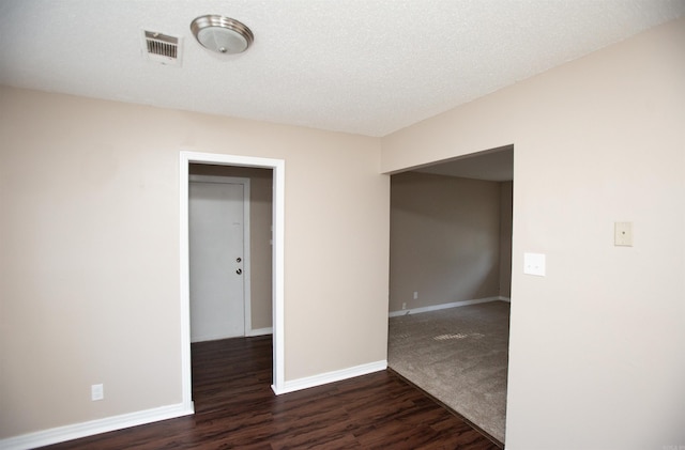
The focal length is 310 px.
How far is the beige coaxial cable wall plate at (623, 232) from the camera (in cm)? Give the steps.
Endpoints: (623, 221), (623, 246)
Real size ≈ 12.2 cm
Size in the image = 246 - 221 = 25 px
Distance = focal length · real size / size in the image = 310 · 12.2 / 25 = 151.3 cm
